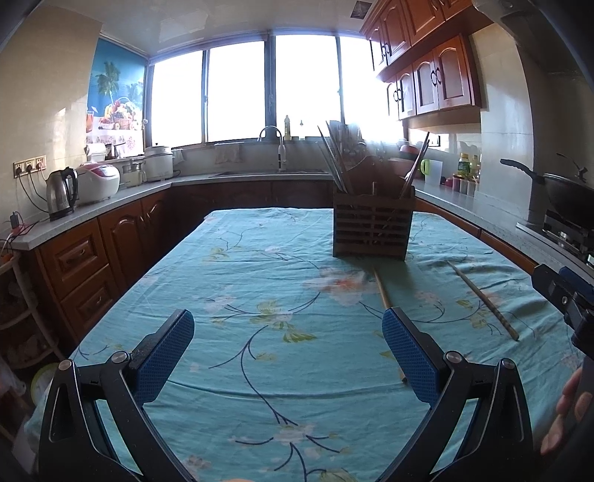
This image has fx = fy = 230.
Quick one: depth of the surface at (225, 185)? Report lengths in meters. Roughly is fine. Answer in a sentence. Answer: From the viewpoint of this photo, the surface at (225, 185) is 1.4m away.
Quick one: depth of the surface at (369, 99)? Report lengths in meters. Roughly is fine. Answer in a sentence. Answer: From the viewpoint of this photo, the surface at (369, 99) is 1.8m away.
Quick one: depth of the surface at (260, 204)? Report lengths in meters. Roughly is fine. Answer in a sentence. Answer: From the viewpoint of this photo, the surface at (260, 204) is 1.5m away.
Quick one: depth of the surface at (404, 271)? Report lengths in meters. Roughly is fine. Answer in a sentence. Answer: From the viewpoint of this photo, the surface at (404, 271) is 0.4m away.
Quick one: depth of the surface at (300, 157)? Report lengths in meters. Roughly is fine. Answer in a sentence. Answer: From the viewpoint of this photo, the surface at (300, 157) is 1.8m away.
